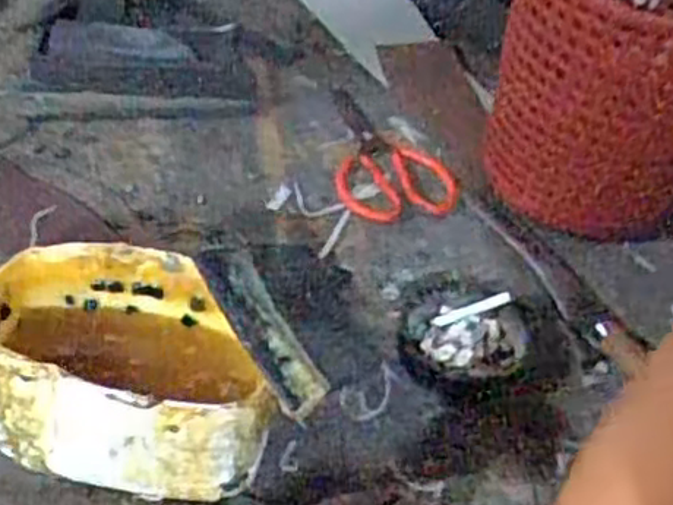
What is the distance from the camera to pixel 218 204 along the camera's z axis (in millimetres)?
850

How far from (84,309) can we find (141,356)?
0.179 feet

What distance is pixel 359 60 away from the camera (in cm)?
102.4

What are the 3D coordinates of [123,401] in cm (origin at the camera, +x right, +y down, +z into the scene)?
(-12.7, 8.9, 53.6)

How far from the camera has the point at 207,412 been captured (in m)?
0.542

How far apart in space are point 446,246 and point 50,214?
36.0cm

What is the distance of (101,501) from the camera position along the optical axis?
61.2 cm

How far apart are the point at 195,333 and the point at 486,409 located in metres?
0.232

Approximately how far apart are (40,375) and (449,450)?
317mm

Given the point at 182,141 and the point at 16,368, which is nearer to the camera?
the point at 16,368

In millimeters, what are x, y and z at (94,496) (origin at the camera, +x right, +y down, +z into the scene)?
(-166, 168, 612)

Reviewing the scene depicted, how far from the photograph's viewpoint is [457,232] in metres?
0.876

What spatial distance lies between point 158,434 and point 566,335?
1.237 ft

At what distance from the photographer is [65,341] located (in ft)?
2.144

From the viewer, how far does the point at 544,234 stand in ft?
2.884

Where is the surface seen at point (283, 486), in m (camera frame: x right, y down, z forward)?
(-0.040, 0.167, 0.657)

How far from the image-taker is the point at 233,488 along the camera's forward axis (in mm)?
606

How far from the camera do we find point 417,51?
1.049m

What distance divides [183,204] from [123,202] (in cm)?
5.6
